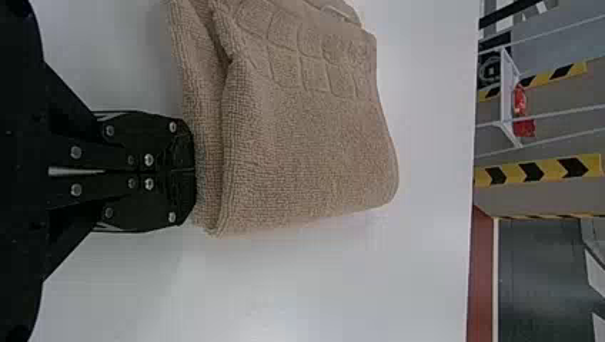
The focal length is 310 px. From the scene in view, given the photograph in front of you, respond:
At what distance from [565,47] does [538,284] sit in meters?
2.592

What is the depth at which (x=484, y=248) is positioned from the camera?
2510 millimetres

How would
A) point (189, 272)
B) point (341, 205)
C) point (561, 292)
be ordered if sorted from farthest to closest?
point (561, 292), point (341, 205), point (189, 272)

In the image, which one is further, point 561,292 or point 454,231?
point 561,292

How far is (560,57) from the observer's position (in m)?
1.906

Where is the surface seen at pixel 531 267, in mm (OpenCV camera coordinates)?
(2347, 1022, 3210)

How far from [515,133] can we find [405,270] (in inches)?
70.94

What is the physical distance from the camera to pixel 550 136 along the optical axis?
1.769 meters

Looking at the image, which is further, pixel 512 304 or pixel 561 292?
pixel 561 292

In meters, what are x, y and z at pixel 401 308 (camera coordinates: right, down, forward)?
(0.102, 0.151, 0.334)

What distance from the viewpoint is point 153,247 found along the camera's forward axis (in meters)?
0.191

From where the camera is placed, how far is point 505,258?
2.814 metres

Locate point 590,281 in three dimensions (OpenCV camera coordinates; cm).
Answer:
(439.9, 174.1, 479.0)

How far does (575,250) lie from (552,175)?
402.3 cm

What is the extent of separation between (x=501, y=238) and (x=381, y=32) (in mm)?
3043

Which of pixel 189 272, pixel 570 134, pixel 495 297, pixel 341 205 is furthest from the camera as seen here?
pixel 495 297

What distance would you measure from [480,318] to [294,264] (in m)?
2.646

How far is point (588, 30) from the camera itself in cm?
178.1

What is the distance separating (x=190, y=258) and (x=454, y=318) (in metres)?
0.354

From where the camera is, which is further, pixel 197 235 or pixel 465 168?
pixel 465 168

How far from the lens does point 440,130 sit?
44.2 cm

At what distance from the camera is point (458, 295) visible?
0.410 metres

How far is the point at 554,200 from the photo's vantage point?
2.000m
